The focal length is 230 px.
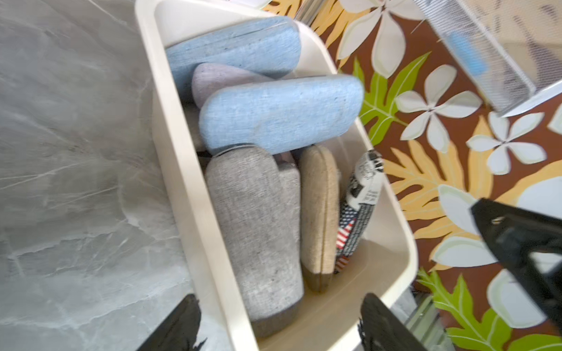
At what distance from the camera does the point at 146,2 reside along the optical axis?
18.9cm

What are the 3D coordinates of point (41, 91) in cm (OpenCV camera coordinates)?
(-28.8, -9.5, 27.8)

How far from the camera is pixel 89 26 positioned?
33.7 centimetres

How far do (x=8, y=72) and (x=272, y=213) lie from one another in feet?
1.149

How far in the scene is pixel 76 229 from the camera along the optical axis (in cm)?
25.2

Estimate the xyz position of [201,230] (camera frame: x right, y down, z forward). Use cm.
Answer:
(-5.2, 3.3, 15.1)

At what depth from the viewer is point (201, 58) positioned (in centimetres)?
22.7

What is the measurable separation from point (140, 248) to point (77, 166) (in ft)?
0.382

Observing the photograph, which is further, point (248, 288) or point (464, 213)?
point (464, 213)

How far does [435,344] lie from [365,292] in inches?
15.90

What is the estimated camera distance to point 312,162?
216 mm

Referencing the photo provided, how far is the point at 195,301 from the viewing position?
0.294 feet

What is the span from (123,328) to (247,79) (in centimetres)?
27.4

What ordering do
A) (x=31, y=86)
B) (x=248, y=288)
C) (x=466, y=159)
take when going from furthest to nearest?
(x=466, y=159) > (x=31, y=86) > (x=248, y=288)

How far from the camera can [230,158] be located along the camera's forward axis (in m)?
0.167

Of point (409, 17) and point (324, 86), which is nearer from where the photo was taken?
point (324, 86)

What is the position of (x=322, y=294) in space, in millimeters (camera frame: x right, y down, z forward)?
(47, 124, 260)

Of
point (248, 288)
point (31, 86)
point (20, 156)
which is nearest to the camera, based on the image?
point (248, 288)

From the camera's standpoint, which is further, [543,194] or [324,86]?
[543,194]

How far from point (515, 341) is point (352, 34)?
2.206 feet

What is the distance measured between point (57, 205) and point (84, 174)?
0.133 ft

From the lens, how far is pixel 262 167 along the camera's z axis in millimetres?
175

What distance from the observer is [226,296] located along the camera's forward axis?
14.4cm
